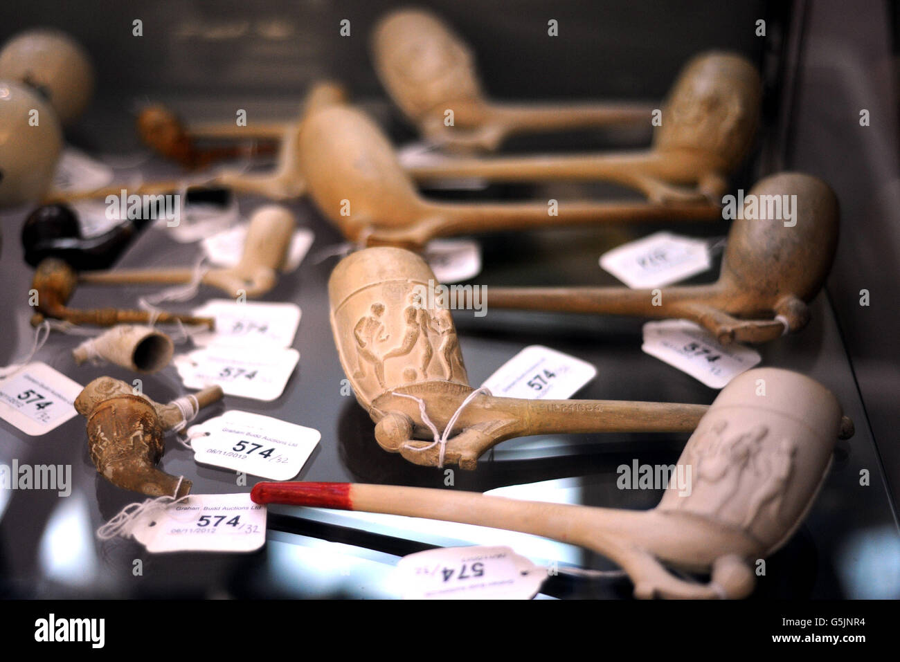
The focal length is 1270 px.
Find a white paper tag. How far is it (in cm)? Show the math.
Pixel: (469, 574)
Opposite edges: (397, 574), (546, 575)
Size in the image = sqrt((546 - 397)^2 + (575 - 574)^2) = 149 px
Physical size: about 4.6 cm
Depth = focal length * physical size / size in the image = 1270 * 4.6 / 149 = 39.2 cm
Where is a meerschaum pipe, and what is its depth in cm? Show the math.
Pixel: (692, 517)
Opposite edges: (260, 503), (827, 471)
Size in the image = sqrt((827 - 260)^2 + (503 - 471)^2) = 568 px
Physical size: about 17.0 cm
Depth = focal length * physical size / size in the image = 1270 * 17.0 / 568 = 38.0 cm
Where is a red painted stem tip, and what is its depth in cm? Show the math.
Pixel: (303, 494)
Opposite edges: (250, 492), (349, 497)
Size in the image = sqrt((349 - 250)^2 + (497 - 492)^2) = 99 px
Physical size: about 3.2 cm
Depth = focal length * physical size / size in the image = 1270 * 3.2 / 99 = 41.1 cm
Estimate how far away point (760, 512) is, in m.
0.38
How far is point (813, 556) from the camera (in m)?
0.40
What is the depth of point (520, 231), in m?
0.57
